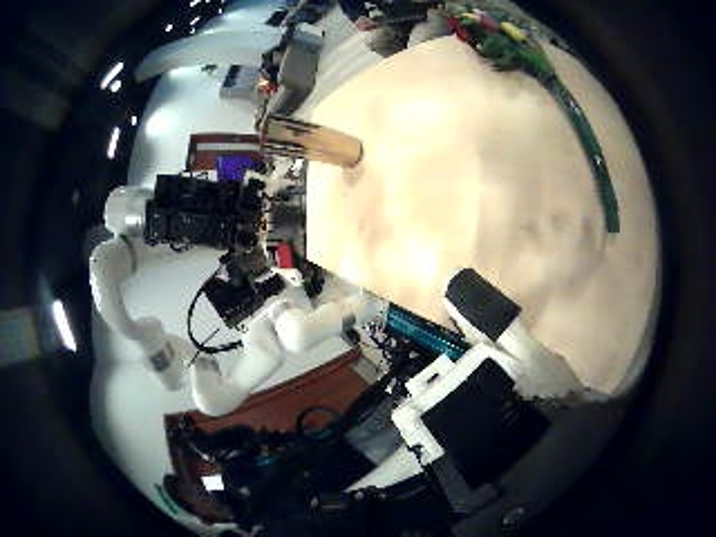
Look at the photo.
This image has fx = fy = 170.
From the look of it, point (318, 298) is 232.3 cm from the camera.
From the look of it, point (247, 133) is 275.9 cm from the camera.
From the look of it, point (305, 325) is 37.9 cm from the camera.
From the look of it, point (274, 251) is 191.8 cm from the camera.
From the look of it, point (372, 137) is 41.9 cm from the camera.
From the look of it, point (245, 381) is 30.0 cm from the camera.
